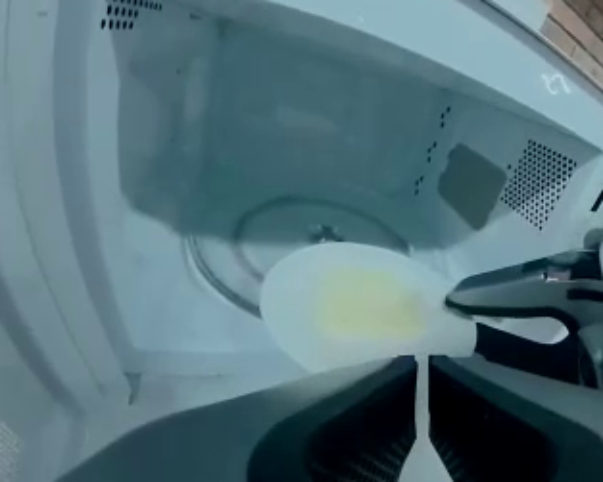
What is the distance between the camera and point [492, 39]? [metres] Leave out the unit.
0.08

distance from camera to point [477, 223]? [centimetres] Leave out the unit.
25

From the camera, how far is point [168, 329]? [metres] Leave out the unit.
0.19

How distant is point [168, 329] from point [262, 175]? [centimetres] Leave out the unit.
23

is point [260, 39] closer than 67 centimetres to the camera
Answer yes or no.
Yes

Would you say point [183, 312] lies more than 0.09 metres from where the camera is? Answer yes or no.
Yes

